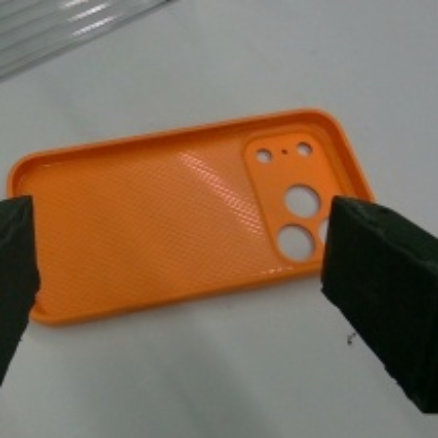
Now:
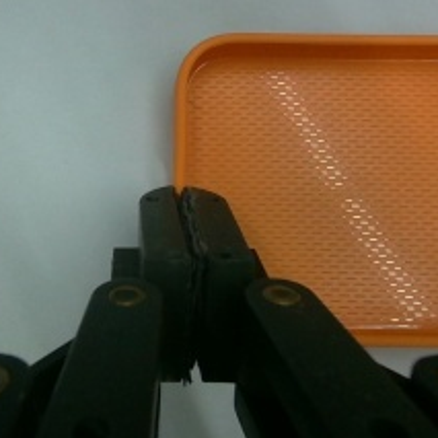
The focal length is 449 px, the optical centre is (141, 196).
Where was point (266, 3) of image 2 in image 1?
[72, 133]
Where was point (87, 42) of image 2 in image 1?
out of view
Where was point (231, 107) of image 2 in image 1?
[53, 193]
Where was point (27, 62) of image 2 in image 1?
out of view
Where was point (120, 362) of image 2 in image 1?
on the gripper
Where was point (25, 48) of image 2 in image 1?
out of view
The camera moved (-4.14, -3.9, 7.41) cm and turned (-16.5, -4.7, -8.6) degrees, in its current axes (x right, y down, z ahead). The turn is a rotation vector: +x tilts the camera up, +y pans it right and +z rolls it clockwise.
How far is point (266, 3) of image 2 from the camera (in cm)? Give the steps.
Same point in image 1: (72, 133)
Lens distortion: small
Without the rotation = (72, 133) rotated by (16.5, 4.7, 8.6) degrees = (126, -15)
Parallax in x = 126 - 266 = -140 px
Pixels from centre = 126 - 141 = -15 px
Depth = (focal length × move right - pixels from centre × move ahead) / parallax = (449 × (-4.14) - (-15) × 7.41) / (-140) = (-1858.86 - (-111.15)) / (-140) = -1747.71 / (-140) = 12.5 cm
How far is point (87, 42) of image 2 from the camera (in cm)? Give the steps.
Same point in image 1: out of view, so can't triangulate
Depth by eye ≈ 12.3 cm
